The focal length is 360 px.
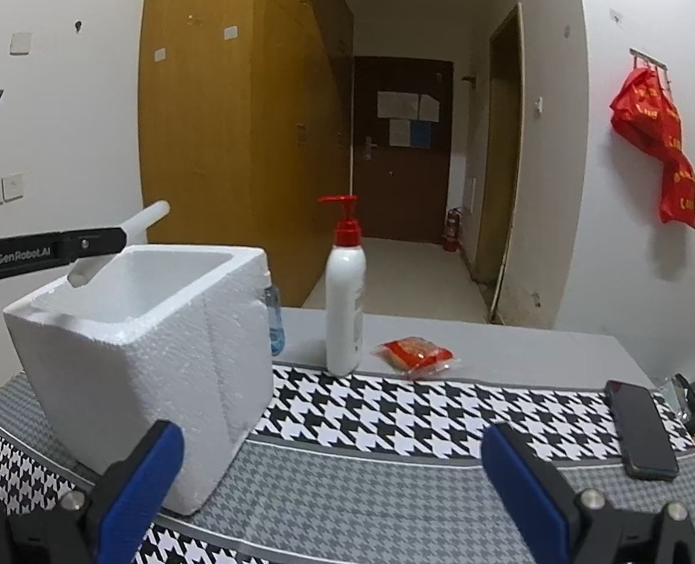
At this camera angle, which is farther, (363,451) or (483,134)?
(483,134)

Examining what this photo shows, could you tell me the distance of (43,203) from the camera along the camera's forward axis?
901 mm

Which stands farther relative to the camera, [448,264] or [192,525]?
[448,264]

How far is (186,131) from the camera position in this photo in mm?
1336

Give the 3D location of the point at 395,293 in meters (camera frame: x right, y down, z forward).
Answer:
(0.344, 0.084, 2.576)

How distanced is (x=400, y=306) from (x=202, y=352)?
87.31 inches

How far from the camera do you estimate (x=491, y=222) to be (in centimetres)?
265.2

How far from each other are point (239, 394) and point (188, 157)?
4.622 feet

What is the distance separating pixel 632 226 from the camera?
41.56 inches

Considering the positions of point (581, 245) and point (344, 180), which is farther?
point (344, 180)

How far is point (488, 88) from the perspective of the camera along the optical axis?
2379mm

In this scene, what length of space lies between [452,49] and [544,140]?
8.123 ft

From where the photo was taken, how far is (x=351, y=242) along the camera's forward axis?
14.47 inches

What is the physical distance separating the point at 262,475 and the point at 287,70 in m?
1.848

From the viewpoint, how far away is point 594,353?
1.491 feet

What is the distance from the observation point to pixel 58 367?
18.0 cm

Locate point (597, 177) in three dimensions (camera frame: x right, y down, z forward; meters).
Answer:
(0.912, -0.409, 1.036)

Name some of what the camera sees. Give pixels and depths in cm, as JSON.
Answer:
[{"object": "pump bottle", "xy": [344, 309], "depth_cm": 37.3}, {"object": "houndstooth-covered table", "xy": [447, 483], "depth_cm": 25.9}, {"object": "red packet", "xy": [414, 352], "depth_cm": 41.4}]
